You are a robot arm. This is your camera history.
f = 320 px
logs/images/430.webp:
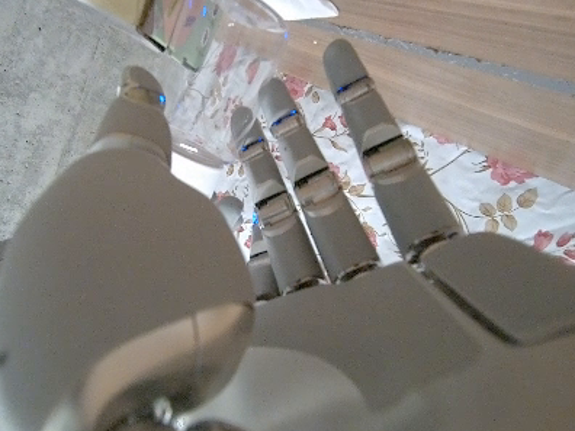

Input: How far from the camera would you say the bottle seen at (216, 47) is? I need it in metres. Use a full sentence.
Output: Measured from the camera, the bottle seen at (216, 47) is 0.120 meters away.
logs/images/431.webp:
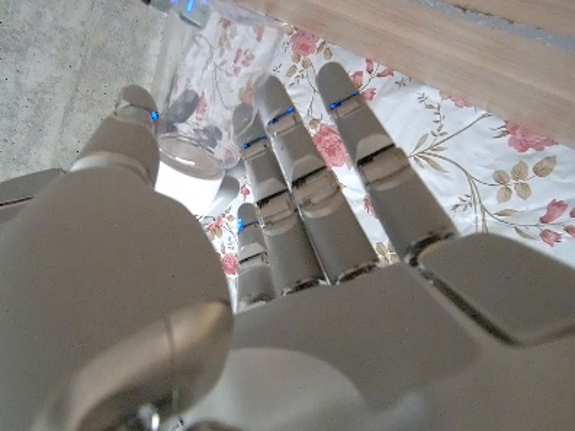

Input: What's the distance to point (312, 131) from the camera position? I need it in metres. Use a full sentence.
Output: The image puts point (312, 131) at a depth of 0.611 meters.
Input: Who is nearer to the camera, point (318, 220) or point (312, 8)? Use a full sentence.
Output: For point (318, 220) versus point (312, 8), closer to the camera is point (318, 220).
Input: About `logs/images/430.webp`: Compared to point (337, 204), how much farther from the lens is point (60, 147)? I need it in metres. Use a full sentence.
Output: With point (337, 204) set to zero depth, point (60, 147) sits at 0.608 meters.
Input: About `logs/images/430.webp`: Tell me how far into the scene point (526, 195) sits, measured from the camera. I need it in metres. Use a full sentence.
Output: The range from the camera to point (526, 195) is 0.470 meters.
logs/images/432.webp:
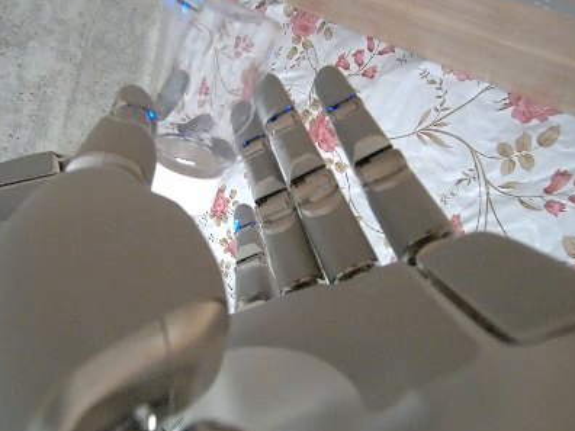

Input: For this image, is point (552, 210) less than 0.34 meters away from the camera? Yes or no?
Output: no
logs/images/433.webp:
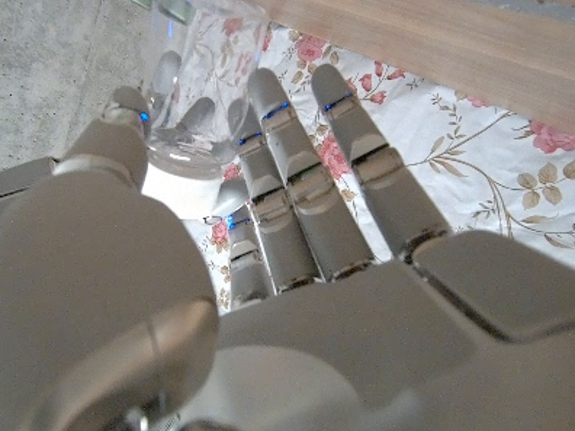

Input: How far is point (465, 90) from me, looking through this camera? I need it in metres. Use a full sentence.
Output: The camera's distance to point (465, 90) comes out to 0.450 meters.
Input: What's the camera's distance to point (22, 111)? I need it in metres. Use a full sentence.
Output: The range from the camera to point (22, 111) is 0.628 meters.
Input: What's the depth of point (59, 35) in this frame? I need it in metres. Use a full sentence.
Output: Looking through the camera, point (59, 35) is about 0.614 meters away.
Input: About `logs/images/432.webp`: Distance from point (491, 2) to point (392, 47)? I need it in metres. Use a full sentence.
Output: The distance separating point (392, 47) and point (491, 2) is roughly 0.292 meters.
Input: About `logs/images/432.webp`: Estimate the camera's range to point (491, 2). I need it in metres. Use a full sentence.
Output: The distance from the camera to point (491, 2) is 0.257 meters.
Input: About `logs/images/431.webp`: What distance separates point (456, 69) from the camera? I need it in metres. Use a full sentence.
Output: Looking through the camera, point (456, 69) is about 0.371 meters away.
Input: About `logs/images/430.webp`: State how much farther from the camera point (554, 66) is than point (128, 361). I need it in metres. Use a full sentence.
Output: Along the optical axis, point (554, 66) is offset behind point (128, 361) by 0.176 meters.
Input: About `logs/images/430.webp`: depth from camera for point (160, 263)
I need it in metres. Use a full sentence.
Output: Point (160, 263) sits 0.046 meters from the camera.
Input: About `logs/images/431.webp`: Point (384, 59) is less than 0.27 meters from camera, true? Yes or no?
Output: no
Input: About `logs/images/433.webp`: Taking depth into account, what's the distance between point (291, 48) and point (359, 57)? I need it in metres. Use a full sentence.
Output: The estimated distance from point (359, 57) to point (291, 48) is 0.143 meters.
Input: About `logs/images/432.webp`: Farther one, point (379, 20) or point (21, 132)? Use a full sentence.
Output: Ranking point (379, 20) and point (21, 132) by depth, the farther comes out as point (21, 132).
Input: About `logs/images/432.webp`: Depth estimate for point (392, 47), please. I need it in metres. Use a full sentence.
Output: The scene depth at point (392, 47) is 0.531 meters.
